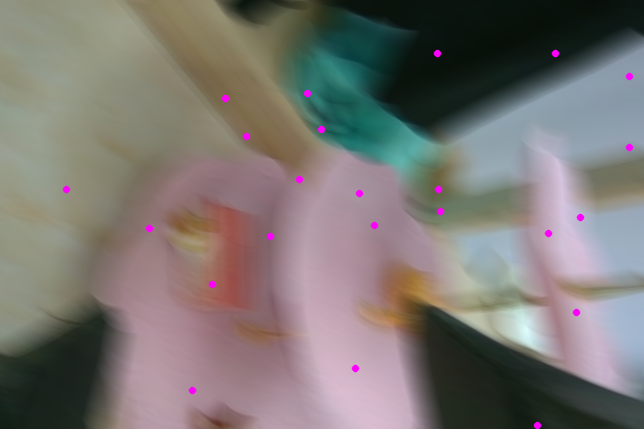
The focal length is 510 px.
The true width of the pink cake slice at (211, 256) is 0.039m.
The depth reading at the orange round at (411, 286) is 0.328m.
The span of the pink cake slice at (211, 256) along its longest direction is 0.065m.
